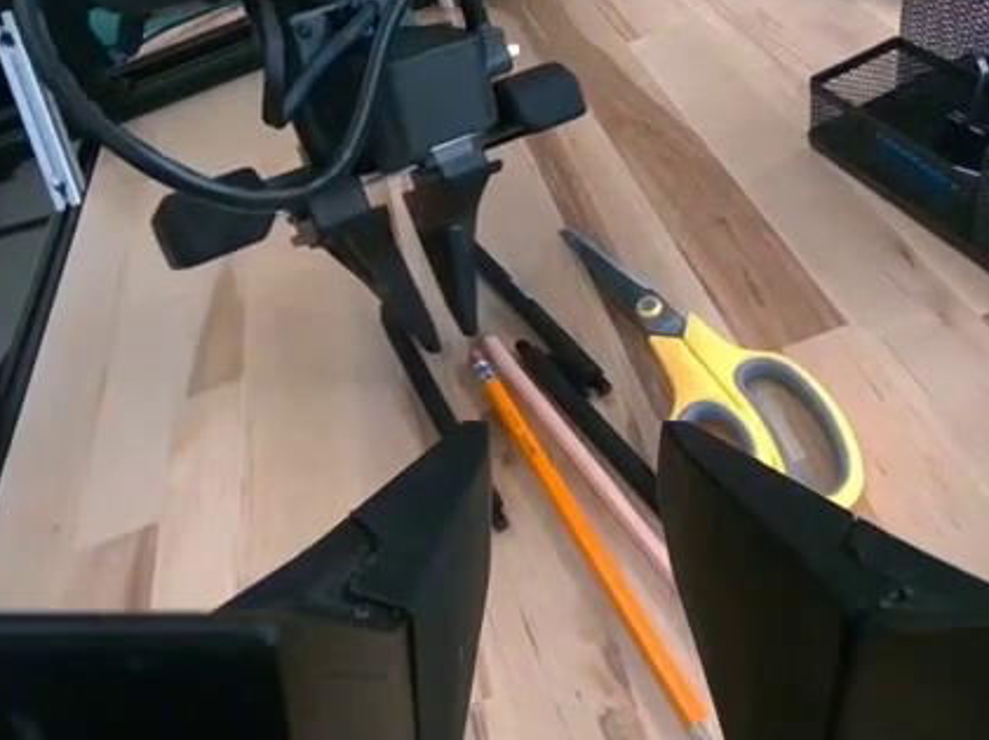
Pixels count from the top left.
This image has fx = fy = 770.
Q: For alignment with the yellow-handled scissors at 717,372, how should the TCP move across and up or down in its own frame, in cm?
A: Right by 6.8 centimeters and down by 6.7 centimeters
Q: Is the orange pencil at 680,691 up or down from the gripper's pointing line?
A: Down
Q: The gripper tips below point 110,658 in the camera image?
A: No
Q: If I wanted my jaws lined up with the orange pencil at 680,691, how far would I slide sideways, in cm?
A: Right by 3.9 centimeters
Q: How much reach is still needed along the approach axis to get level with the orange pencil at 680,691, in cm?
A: 8.0 centimeters
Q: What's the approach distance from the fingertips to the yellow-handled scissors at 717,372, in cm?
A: 17.4 centimeters
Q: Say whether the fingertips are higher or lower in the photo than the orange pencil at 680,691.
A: Higher
